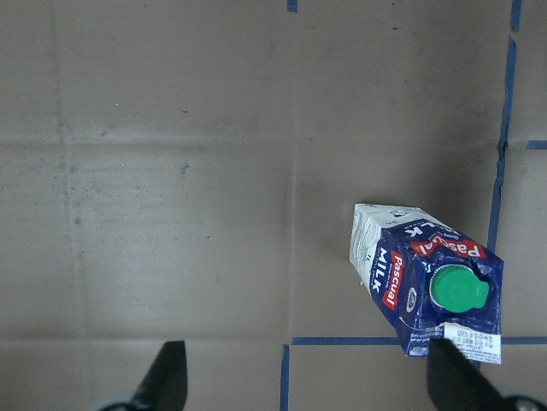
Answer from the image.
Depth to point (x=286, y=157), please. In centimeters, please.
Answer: roughly 44.3cm
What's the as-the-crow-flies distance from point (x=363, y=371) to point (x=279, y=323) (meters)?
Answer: roughly 0.124m
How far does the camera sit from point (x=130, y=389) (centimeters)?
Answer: roughly 49.5cm
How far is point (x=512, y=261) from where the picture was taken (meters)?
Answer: roughly 0.468m
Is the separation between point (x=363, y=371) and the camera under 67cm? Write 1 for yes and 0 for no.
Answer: 1
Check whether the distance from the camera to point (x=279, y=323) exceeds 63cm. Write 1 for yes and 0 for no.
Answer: 0
